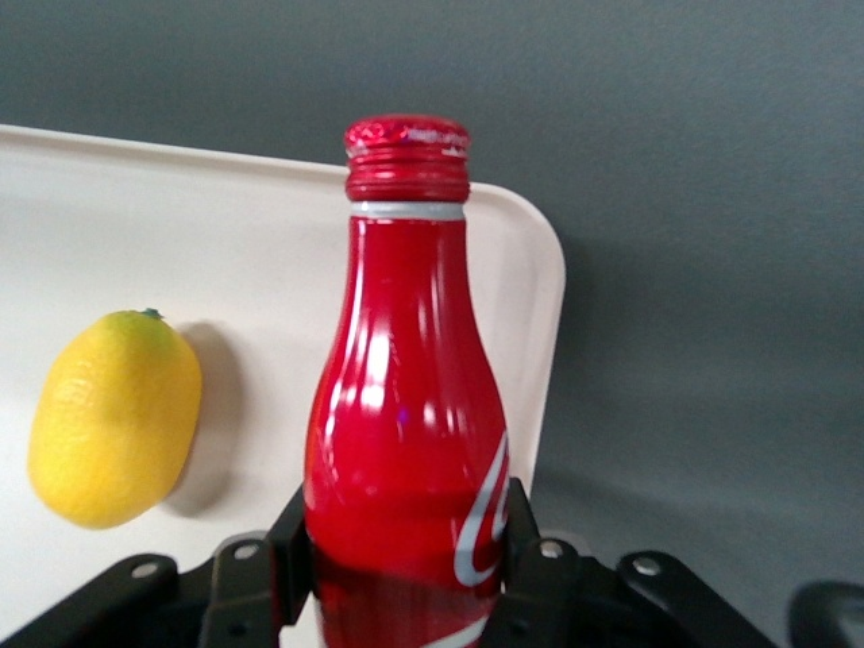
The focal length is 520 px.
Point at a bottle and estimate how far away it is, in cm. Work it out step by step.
Location: (407, 439)
Endpoints: (320, 381), (493, 381)
Size in pixels = 493 - 320 = 173 px
Real size ≈ 4.1 cm
Depth = focal length · real size / size in pixels = 520 · 4.1 / 173 = 12.3 cm
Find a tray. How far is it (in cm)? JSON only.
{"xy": [226, 242], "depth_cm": 22.4}
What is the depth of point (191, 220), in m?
0.23
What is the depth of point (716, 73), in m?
0.20
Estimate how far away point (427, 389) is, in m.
0.11
